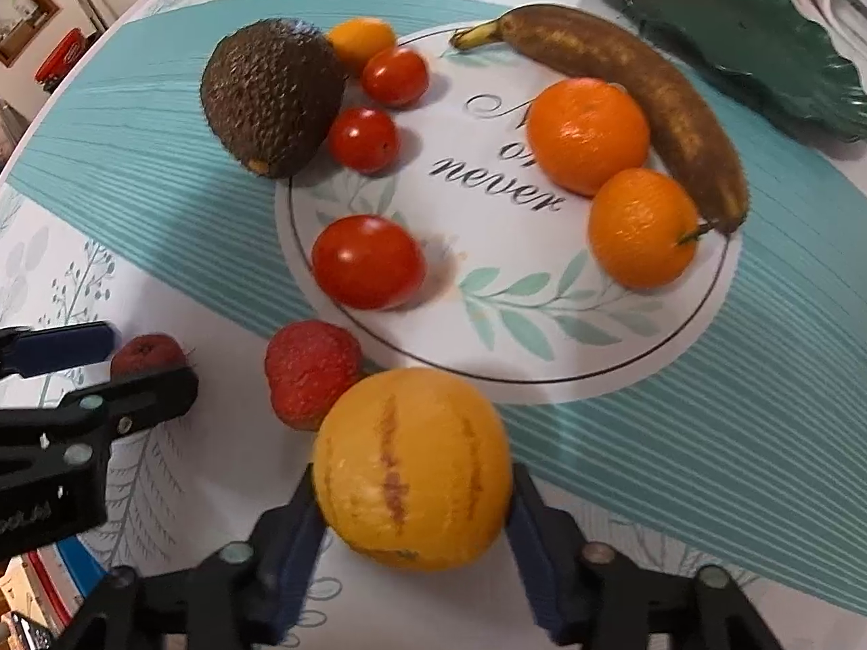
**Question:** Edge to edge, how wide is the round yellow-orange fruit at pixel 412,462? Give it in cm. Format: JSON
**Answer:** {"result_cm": 4.8}

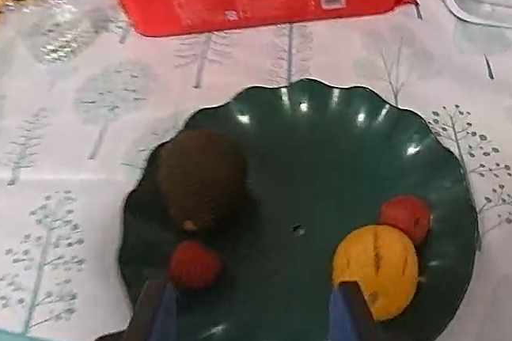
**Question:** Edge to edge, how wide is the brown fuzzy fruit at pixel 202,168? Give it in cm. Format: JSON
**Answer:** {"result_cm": 5.8}

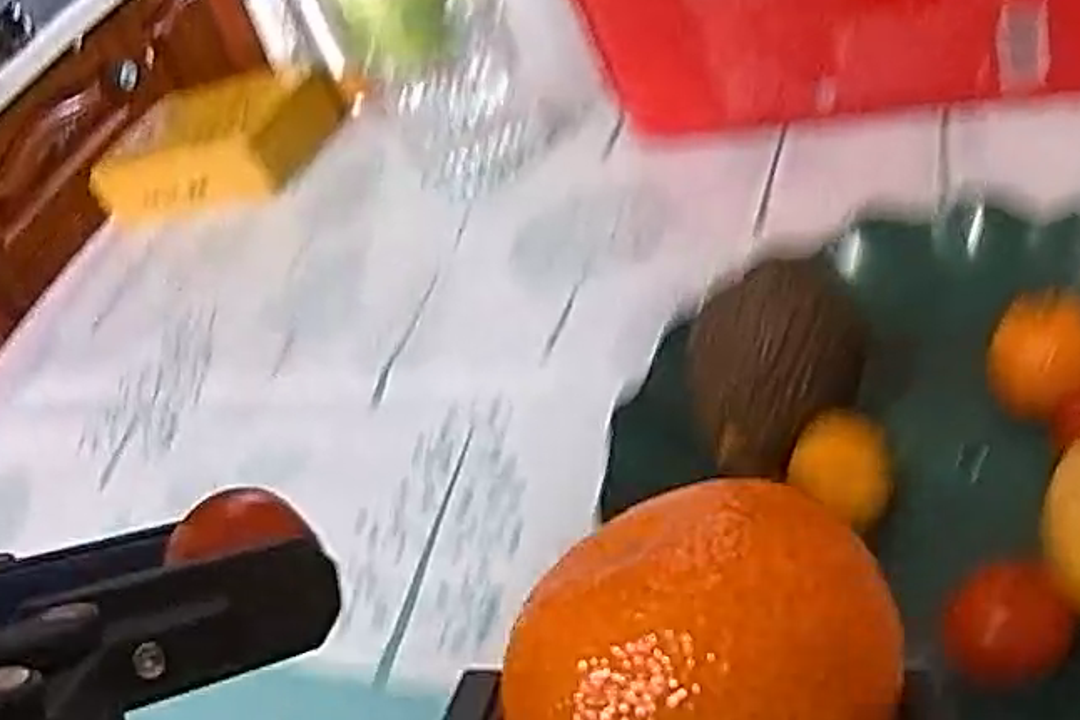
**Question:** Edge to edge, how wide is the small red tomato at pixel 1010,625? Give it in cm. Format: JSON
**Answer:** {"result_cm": 3.6}

